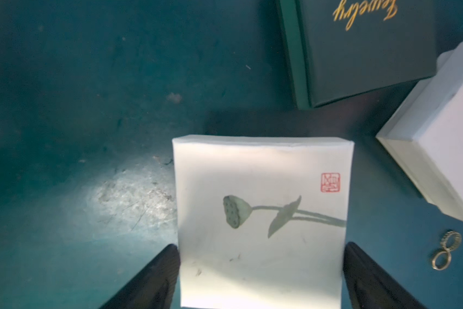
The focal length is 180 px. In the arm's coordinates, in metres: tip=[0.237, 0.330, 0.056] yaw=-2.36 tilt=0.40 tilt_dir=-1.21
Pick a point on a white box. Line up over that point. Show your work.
White box: at (263, 260)
Spot straight below the gripper: (257, 260)
Error right in the picture: about 0.004 m
Error up in the picture: about 0.001 m
Picture right, in the arm's axes = (cos(yaw), sin(yaw)) = (cos(-2.36), sin(-2.36)) = (-0.710, -0.704)
Picture up, in the arm's axes = (-sin(yaw), cos(yaw)) = (0.704, -0.710)
Move = error right * picture right + error up * picture up = 0.004 * (-0.710, -0.704) + 0.001 * (0.704, -0.710) = (-0.002, -0.004) m
Target = tip + move = (0.237, 0.330) + (-0.002, -0.004) = (0.235, 0.326) m
Length of the move = sqrt((-0.002)^2 + (-0.004)^2) = 0.004 m
Lined up already (within 0.02 m)? 0.004 < 0.02, so yes
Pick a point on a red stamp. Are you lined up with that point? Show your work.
Red stamp: at (330, 182)
Spot straight below the gripper: (257, 260)
Error right in the picture: about 0.034 m
Error up in the picture: about 0.039 m
Picture right, in the arm's axes = (cos(yaw), sin(yaw)) = (cos(-2.36), sin(-2.36)) = (-0.710, -0.704)
Picture up, in the arm's axes = (-sin(yaw), cos(yaw)) = (0.704, -0.710)
Move = error right * picture right + error up * picture up = 0.034 * (-0.710, -0.704) + 0.039 * (0.704, -0.710) = (0.003, -0.052) m
Target = tip + move = (0.237, 0.330) + (0.003, -0.052) = (0.240, 0.278) m
Length of the move = sqrt(0.003^2 + (-0.052)^2) = 0.052 m
Lined up (within 0.02 m)? 0.052 >= 0.02, so no
